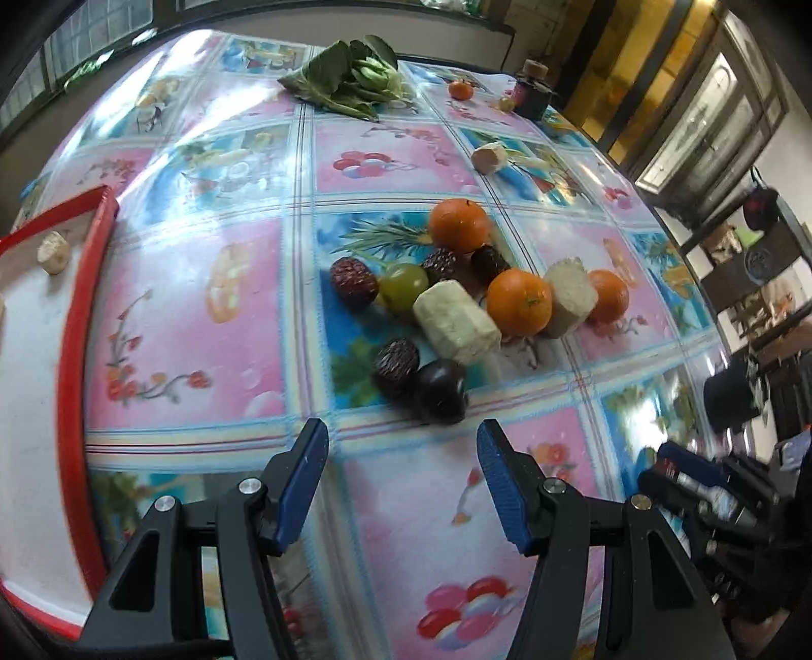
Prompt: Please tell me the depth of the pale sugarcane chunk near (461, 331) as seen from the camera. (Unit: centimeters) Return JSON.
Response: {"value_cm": 13.3}

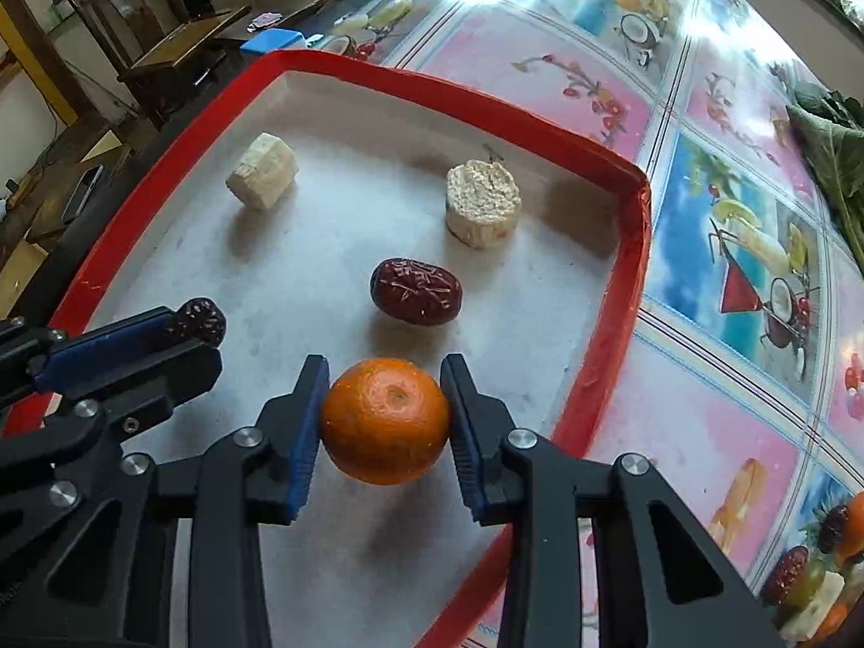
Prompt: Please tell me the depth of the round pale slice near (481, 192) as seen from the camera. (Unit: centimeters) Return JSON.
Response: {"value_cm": 13.6}

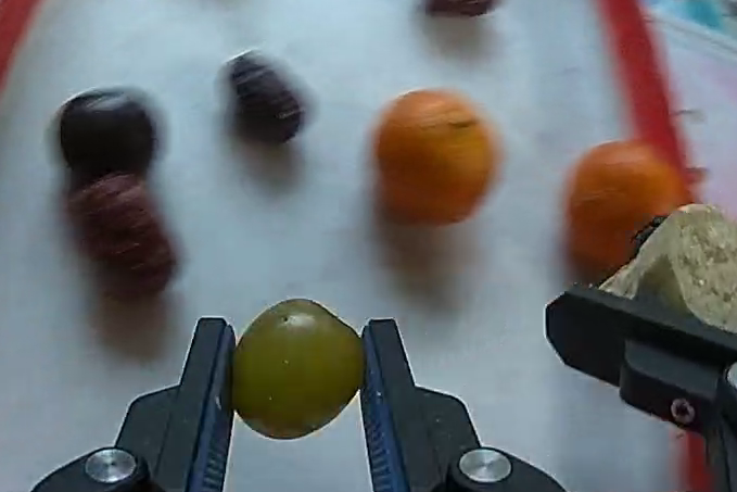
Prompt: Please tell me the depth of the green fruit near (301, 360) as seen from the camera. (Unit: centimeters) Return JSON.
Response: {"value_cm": 10.8}

